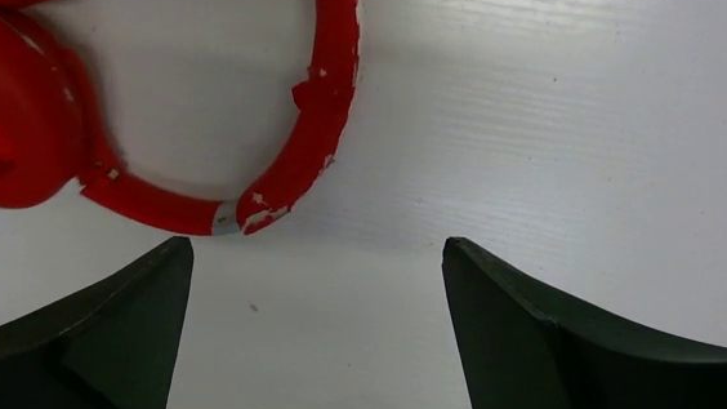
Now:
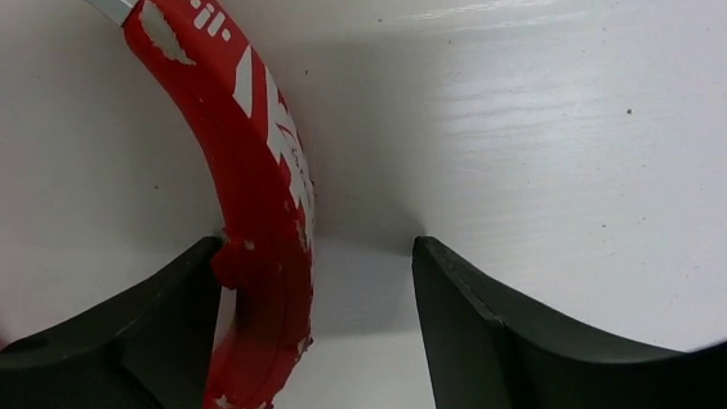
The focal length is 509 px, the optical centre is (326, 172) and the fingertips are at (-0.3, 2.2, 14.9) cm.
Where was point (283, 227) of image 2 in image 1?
[346, 64]
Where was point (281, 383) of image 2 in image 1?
[304, 190]
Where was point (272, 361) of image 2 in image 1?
[305, 167]
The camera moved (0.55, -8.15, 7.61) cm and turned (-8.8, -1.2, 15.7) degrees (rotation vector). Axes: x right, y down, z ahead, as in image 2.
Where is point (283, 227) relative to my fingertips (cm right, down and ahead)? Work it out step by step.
Match in image 1: (346, 64)
Lens distortion: small
Corrected for the turn = (346, 64) rotated by (8.8, 1.2, -15.7) degrees = (315, -23)
Parallax in y = -23 − 227 = -250 px
Pixels from centre = -23 − 172 = -195 px
Depth = (focal length × move down − pixels from centre × move ahead) / parallax = (509 × (-8.15) − (-195) × 7.61) / (-250) = (-4148.35 − (-1483.95)) / (-250) = -2664.4 / (-250) = 10.7 cm
Right of the camera = (x − centre x) × depth / focal length = (283 − 326) × 10.7 / 509 = -0.9 cm
Down from the camera = (y − centre y) × depth / focal length = (227 − 172) × 10.7 / 509 = 1.2 cm
Offset = (right, down, depth) − fingertips = (-0.9, 1.2, 10.7) − (-0.3, 2.2, 14.9) = (-0.6, -1.0, -4.2) cm
Would the fingertips close on that exact spot? no
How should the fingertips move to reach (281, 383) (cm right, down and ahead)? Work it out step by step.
Match in image 1: (304, 190)
Lens distortion: small
Corrected for the turn = (304, 190) rotated by (8.8, 1.2, -15.7) degrees = (309, 116)
Parallax in y = 116 − 383 = -267 px
Pixels from centre = 116 − 172 = -56 px
Depth = (focal length × move down − pixels from centre × move ahead) / parallax = (509 × (-8.15) − (-56) × 7.61) / (-267) = (-4148.35 − (-426.16)) / (-267) = -3722.19 / (-267) = 13.9 cm
Right of the camera = (x − centre x) × depth / focal length = (281 − 326) × 13.9 / 509 = -1.2 cm
Down from the camera = (y − centre y) × depth / focal length = (383 − 172) × 13.9 / 509 = 5.8 cm
Offset = (right, down, depth) − fingertips = (-1.2, 5.8, 13.9) − (-0.3, 2.2, 14.9) = (-0.9, 3.6, -1.0) cm
Would the fingertips close on that exact spot? maybe
